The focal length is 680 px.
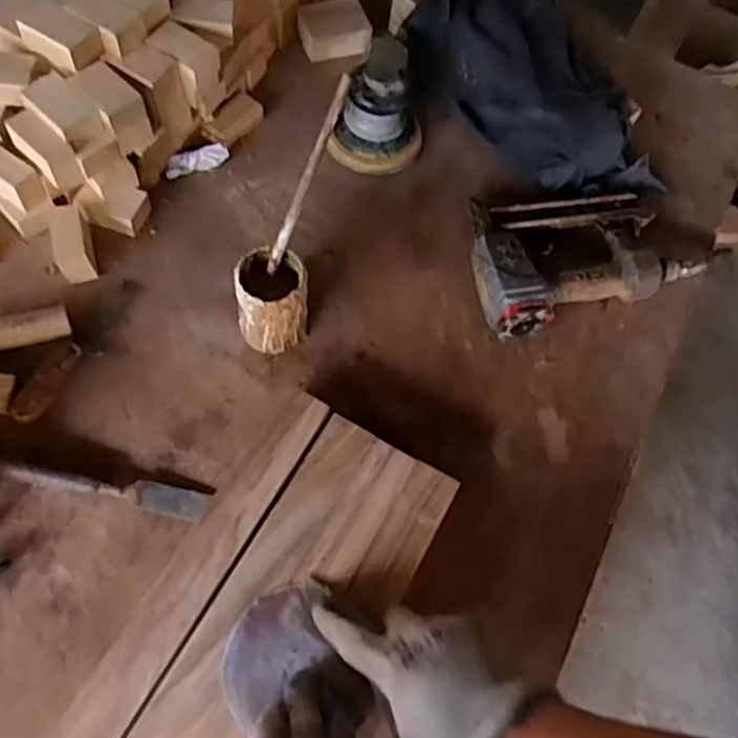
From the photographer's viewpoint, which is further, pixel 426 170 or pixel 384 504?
pixel 426 170

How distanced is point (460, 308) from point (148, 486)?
1.162ft

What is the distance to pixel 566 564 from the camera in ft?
1.979

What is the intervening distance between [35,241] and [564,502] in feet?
1.899

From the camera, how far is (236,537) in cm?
55.8

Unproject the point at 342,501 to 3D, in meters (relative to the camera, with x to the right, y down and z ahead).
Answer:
(-0.023, 0.111, 0.577)

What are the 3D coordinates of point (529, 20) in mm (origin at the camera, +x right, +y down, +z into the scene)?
(188, -406, 793)

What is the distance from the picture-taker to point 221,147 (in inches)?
29.66

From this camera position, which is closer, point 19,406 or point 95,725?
point 95,725

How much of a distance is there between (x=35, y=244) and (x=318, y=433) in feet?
1.171

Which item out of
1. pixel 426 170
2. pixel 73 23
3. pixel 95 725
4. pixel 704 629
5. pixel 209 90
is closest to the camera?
pixel 95 725

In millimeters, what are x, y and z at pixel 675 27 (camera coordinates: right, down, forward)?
(648, -721, 1434)

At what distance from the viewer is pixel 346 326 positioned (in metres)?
0.696

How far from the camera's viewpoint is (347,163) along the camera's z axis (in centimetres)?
77.8

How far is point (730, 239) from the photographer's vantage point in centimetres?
174.5

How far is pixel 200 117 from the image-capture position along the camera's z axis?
76.0cm

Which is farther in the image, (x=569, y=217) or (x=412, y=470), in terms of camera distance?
(x=569, y=217)

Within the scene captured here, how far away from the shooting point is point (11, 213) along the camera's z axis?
684 millimetres

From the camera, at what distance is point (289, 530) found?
56.2 centimetres

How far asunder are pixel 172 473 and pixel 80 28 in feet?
1.389

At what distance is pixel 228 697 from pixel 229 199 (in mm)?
494

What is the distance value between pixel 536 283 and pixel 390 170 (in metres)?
0.226

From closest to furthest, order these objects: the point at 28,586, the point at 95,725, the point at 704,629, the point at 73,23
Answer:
the point at 95,725 → the point at 28,586 → the point at 73,23 → the point at 704,629
